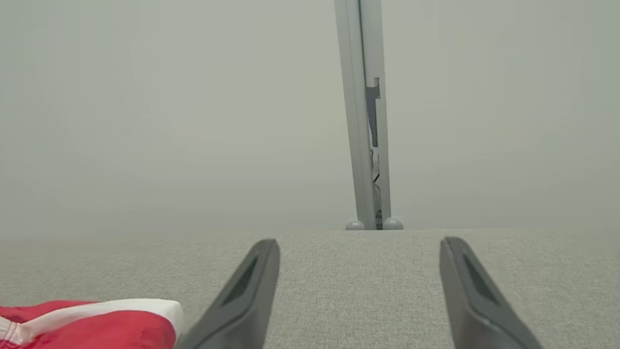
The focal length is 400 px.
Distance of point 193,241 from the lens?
~49.2 cm

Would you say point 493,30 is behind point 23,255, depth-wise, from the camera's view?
Yes

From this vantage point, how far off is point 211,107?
~76.4 cm

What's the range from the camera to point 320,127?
~72.8 cm

